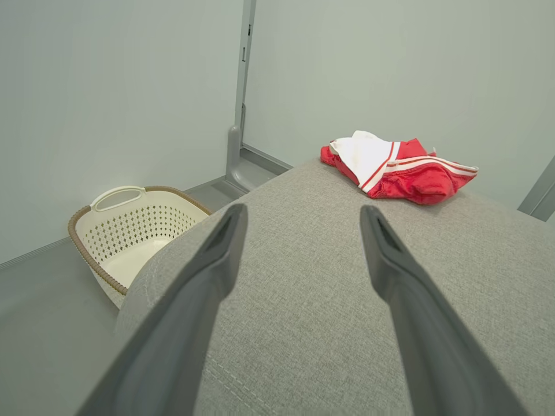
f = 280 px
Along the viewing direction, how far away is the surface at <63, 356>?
20.3in from the camera.
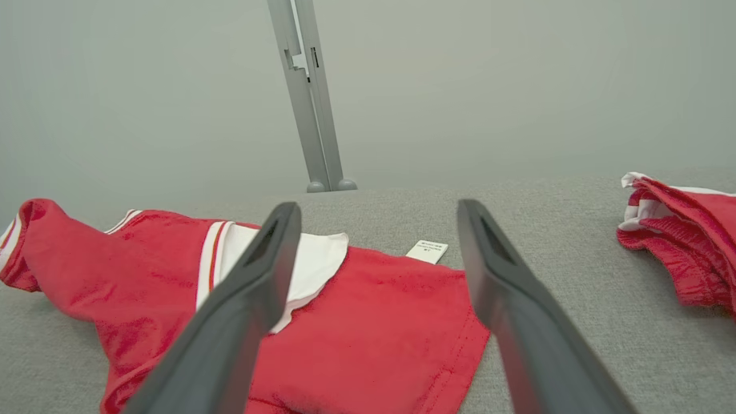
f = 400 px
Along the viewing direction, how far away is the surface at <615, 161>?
27.7in from the camera.
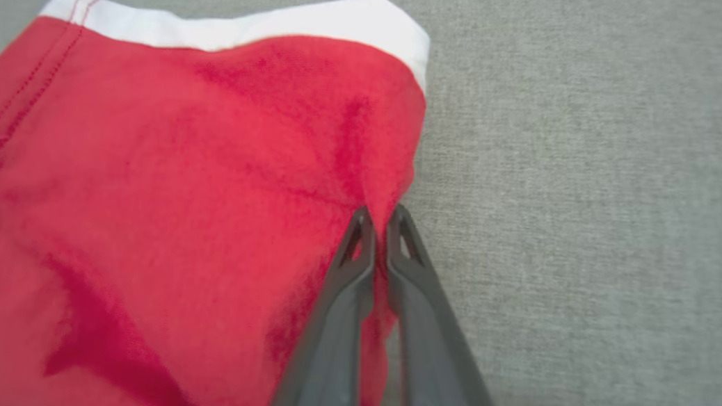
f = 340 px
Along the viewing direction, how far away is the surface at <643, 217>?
4.6in from the camera.
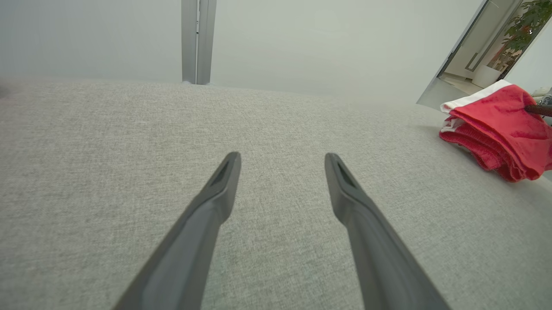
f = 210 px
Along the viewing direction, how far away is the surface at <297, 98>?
13.3in from the camera.
